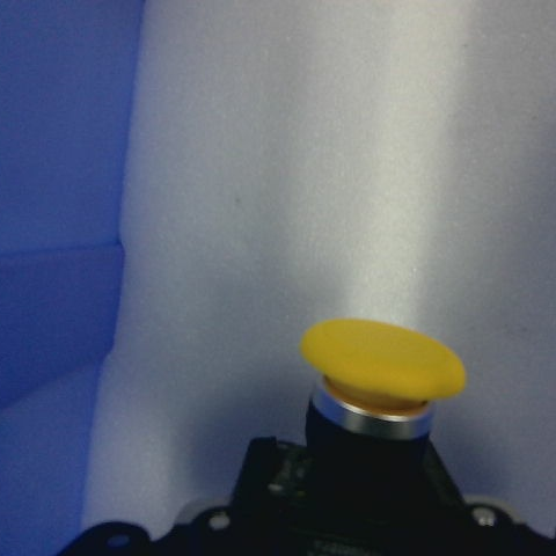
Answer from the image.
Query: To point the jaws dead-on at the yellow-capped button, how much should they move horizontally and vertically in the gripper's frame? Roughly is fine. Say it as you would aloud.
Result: Right one centimetre, then up four centimetres.
